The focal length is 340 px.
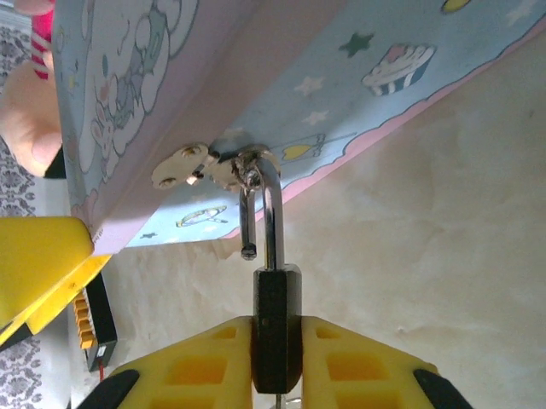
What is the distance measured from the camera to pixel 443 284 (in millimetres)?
101

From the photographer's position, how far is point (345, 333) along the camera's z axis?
3.12 inches

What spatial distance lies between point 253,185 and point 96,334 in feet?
1.131

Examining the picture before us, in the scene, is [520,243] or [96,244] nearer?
[520,243]

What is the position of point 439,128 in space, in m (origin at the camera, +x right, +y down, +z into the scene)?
(0.050, -0.024, 0.100)

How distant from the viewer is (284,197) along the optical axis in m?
0.142

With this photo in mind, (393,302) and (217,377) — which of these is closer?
(217,377)

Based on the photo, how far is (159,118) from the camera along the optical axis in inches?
2.83

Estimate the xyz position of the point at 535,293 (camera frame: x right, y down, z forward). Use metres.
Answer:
(0.066, 0.022, 0.084)

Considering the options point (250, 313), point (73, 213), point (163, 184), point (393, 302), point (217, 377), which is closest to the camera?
point (217, 377)

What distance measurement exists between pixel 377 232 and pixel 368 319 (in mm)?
32

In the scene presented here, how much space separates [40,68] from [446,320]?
34.7 centimetres

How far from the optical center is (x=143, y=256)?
28.8 cm

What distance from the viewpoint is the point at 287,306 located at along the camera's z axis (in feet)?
0.266

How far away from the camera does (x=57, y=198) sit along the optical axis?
2.073 feet

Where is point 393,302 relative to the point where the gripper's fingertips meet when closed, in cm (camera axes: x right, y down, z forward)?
(4.0, -0.3, 2.0)

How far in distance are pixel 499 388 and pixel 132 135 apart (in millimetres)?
118

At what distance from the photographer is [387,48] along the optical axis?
0.219ft

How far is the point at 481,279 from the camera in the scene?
0.305 ft

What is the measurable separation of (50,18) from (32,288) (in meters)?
0.264

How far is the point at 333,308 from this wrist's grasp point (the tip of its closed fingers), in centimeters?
4.6

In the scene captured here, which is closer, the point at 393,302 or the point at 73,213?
the point at 393,302

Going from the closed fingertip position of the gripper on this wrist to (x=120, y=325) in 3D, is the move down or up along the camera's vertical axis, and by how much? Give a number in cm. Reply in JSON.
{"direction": "down", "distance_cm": 8.5}

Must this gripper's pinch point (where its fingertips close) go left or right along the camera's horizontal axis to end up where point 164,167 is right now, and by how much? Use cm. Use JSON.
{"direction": "left", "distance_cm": 2.7}

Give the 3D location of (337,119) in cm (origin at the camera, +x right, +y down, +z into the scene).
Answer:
(1.7, -2.4, 9.0)

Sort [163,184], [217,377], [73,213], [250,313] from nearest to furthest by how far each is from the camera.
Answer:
1. [217,377]
2. [163,184]
3. [73,213]
4. [250,313]

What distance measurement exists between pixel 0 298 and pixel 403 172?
0.412 feet
